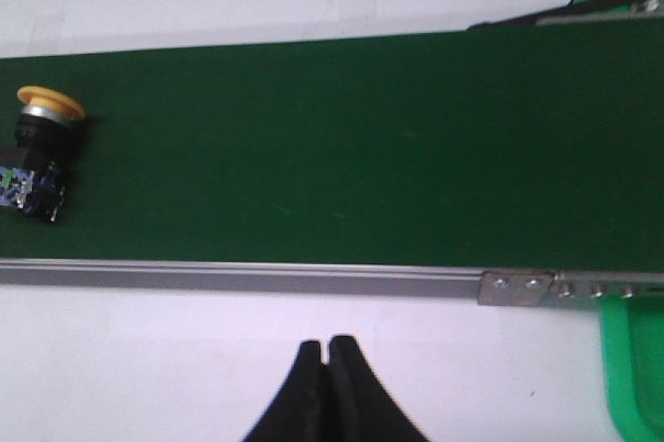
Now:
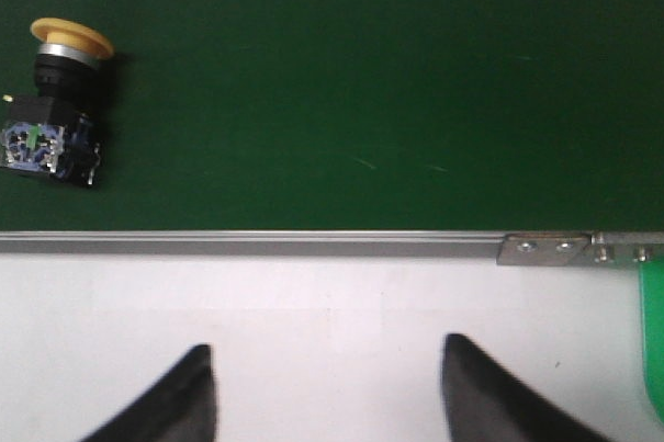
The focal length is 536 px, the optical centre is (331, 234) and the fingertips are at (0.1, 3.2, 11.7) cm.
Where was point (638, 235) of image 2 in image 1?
[593, 273]
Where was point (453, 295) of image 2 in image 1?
[439, 331]
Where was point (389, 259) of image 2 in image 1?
[380, 297]
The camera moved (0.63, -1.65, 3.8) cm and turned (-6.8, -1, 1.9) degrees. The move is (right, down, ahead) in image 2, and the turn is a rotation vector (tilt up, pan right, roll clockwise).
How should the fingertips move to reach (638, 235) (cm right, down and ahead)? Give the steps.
In image 1: (593, 273)
Lens distortion: small
Corrected for the turn = (593, 273) rotated by (6.8, 1, -1.9) degrees = (605, 200)
Shift in y = 200 − 235 = -35 px
Pixels from centre = 200 − 234 = -34 px
Depth = (focal length × move down − pixels from centre × move ahead) / shift = (536 × (-1.65) − (-34) × 3.8) / (-35) = (-884.4 − (-129.2)) / (-35) = -755.2 / (-35) = 21.6 cm
Right of the camera ≈ 12.2 cm
Down from the camera ≈ 0.0 cm
From the fingertips = (right, down, depth) − fingertips = (12.2, 0.0, 21.6) − (0.1, 3.2, 11.7) = (12.1, -3.2, 9.9) cm
Between the fingers? no
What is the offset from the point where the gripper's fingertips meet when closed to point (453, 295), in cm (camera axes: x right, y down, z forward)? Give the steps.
In image 1: (439, 331)
Lens distortion: small
Corrected for the turn = (439, 331) rotated by (6.8, 1, -1.9) degrees = (449, 263)
Shift in y = 263 − 295 = -32 px
Pixels from centre = 263 − 234 = 29 px
Depth = (focal length × move down − pixels from centre × move ahead) / shift = (536 × (-1.65) − 29 × 3.8) / (-32) = (-884.4 − 110.2) / (-32) = -994.6 / (-32) = 31.1 cm
Right of the camera = (x − centre x) × depth / focal length = (453 − 331) × 31.1 / 536 = 7.1 cm
Down from the camera = (y − centre y) × depth / focal length = (295 − 234) × 31.1 / 536 = 3.5 cm
From the fingertips = (right, down, depth) − fingertips = (7.1, 3.5, 31.1) − (0.1, 3.2, 11.7) = (7.0, 0.3, 19.4) cm
Between the fingers? no
